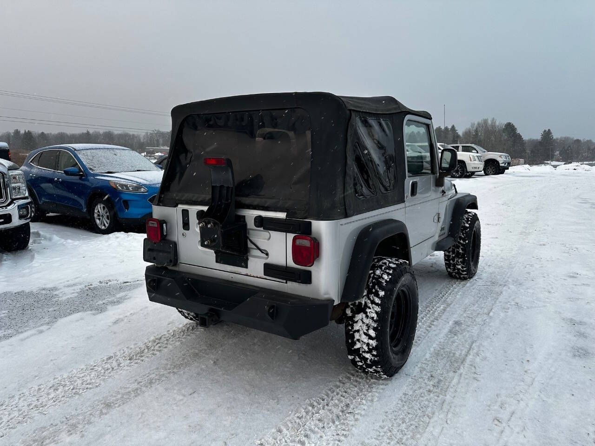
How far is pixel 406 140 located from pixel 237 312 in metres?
2.25

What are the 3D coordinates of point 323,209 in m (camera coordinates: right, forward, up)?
(0.17, 2.83, 0.09)

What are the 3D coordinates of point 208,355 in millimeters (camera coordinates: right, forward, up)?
(-745, 3623, -1106)

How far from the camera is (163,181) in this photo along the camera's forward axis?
145 inches

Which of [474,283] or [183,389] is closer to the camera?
[183,389]

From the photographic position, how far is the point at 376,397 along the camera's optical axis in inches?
119

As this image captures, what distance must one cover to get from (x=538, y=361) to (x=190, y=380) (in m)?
2.74

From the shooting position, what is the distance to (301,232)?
2848 mm

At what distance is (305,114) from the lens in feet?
9.98

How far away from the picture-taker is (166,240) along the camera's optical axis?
143 inches

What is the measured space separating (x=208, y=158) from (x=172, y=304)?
1.18m

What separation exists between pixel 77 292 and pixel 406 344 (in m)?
3.96

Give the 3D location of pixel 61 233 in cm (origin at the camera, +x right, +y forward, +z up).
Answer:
(-467, 860, -21)

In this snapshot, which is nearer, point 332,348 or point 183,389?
point 183,389

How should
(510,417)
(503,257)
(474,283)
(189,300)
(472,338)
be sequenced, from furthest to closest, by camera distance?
(503,257) > (474,283) > (472,338) > (189,300) > (510,417)

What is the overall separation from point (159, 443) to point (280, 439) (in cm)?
71

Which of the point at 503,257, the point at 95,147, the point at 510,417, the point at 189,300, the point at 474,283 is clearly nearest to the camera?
the point at 510,417

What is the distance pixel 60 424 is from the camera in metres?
2.76

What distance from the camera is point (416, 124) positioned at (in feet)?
14.4

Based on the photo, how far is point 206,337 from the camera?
3.96 m

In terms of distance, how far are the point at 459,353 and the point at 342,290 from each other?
1367mm

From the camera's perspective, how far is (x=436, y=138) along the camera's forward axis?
5.19 meters
